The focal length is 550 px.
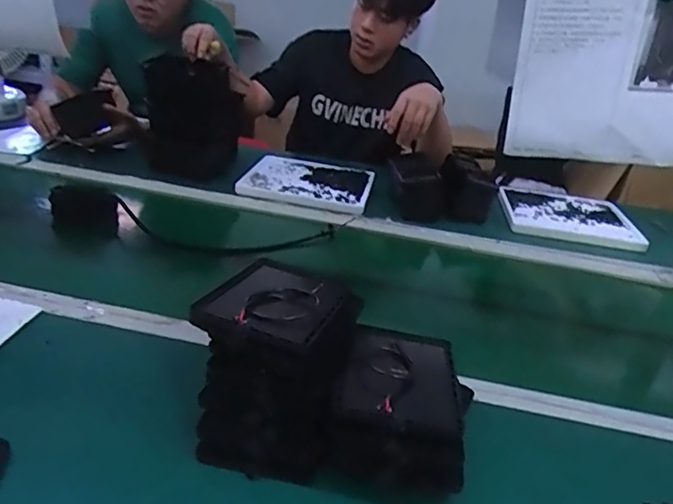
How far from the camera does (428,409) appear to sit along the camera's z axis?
50.6 centimetres

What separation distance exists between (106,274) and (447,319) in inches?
41.72

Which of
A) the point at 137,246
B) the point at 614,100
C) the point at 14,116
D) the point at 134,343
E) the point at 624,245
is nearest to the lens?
the point at 614,100

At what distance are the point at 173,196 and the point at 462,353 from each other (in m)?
1.05

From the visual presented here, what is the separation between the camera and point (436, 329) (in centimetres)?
178.0

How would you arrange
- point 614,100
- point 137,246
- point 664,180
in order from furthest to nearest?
point 664,180 → point 137,246 → point 614,100

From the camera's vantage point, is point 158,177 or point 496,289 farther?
point 496,289

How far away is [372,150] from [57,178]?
870 mm

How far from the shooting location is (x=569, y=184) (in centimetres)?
181.9

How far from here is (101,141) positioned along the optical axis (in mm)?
1358

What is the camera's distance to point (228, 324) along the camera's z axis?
0.50 metres

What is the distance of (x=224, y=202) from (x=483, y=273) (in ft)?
2.96

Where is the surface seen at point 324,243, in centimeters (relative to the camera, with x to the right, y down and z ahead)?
(-2.3, -1.7, 107.9)

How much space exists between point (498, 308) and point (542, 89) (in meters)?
1.33

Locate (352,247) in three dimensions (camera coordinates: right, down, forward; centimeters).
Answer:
(3.3, -0.9, 112.0)

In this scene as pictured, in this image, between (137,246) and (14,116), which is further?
(14,116)

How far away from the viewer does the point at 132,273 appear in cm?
113.2

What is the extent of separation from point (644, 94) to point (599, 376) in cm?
102.2

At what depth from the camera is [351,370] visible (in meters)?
0.54

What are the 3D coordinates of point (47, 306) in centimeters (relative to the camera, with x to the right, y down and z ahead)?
(-39.3, 7.4, 74.1)

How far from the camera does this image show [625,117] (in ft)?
1.81

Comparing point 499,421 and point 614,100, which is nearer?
point 614,100

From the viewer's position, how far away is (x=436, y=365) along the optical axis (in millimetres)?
575
